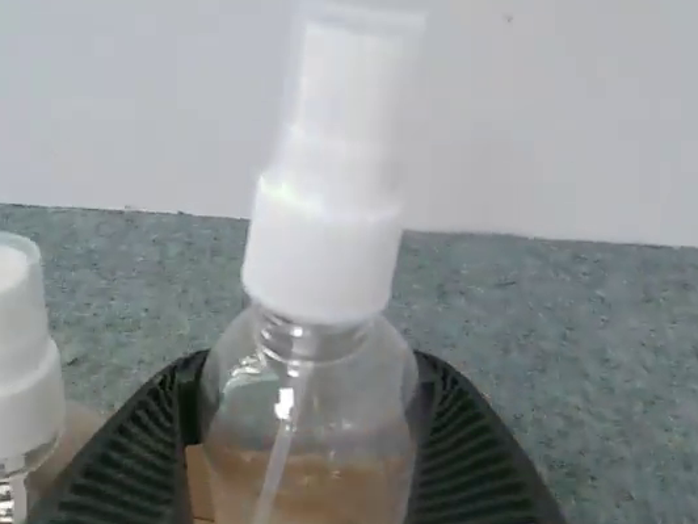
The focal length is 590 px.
Question: Find the distance between the surface at (51,117) and the camera. Report lengths in cm. Tell me briefly.
Answer: The surface at (51,117) is at a depth of 32.6 cm.

Question: Report the depth value at the surface at (438,4). Report lengths in cm. Tell me briefly.
Answer: Measured from the camera, the surface at (438,4) is 29.1 cm away.

Question: I'd like the distance from the camera to the surface at (326,455). Report lengths in cm. Tell me briefly.
Answer: The estimated depth of the surface at (326,455) from the camera is 10.9 cm.

